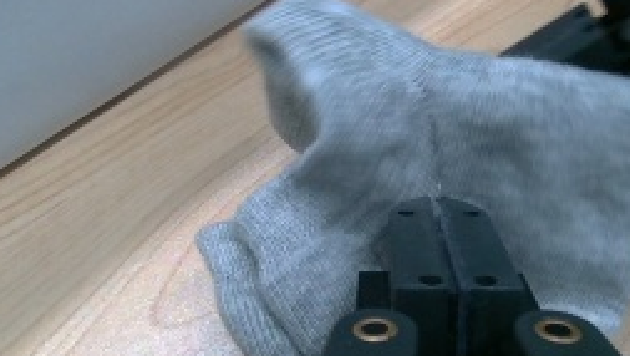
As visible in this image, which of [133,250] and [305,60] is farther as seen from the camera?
[133,250]

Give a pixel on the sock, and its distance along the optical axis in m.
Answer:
(476, 153), 0.089 m

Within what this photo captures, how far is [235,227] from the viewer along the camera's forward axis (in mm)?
123

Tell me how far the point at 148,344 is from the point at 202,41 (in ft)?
0.31

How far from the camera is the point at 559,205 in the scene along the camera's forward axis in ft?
0.28

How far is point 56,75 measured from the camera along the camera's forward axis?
0.467 feet

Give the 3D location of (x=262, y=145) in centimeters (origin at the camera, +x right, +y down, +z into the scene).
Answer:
(-1.3, -0.8, 14.8)

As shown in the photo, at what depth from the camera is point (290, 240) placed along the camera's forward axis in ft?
0.32

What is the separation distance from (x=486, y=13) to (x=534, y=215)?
0.367 feet

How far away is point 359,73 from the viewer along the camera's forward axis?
90 mm

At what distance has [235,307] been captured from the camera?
110mm

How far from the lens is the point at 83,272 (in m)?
0.13

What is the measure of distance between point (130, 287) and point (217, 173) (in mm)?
36

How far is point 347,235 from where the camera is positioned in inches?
3.79

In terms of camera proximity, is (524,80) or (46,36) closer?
(524,80)

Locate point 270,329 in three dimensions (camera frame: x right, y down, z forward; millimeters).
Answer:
(-8, 27, 97)

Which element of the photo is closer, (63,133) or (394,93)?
(394,93)

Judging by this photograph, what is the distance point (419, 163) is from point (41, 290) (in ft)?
0.29
